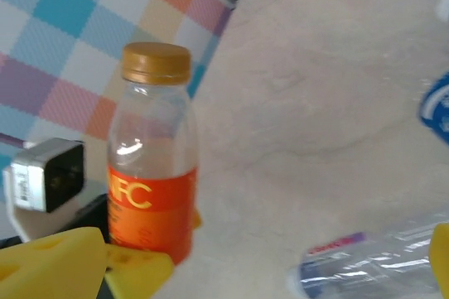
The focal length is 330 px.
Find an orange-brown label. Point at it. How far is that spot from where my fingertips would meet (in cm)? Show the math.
Where the fingertips would meet: pixel (266, 242), depth ≈ 9.3 cm
Orange-brown label: pixel (152, 215), depth ≈ 20.2 cm
Ahead = object depth − fingertip depth = 20.2 − 9.3 = 10.9 cm
Right of the fingertips ≈ -6.9 cm
Down from the fingertips ≈ 2.5 cm
Distance = √(ahead² + right² + down²) = √(10.9² + (-6.9)² + 2.5²) = 13.1 cm
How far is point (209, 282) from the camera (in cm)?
46.2
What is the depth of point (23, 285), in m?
0.063
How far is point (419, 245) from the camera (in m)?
0.243
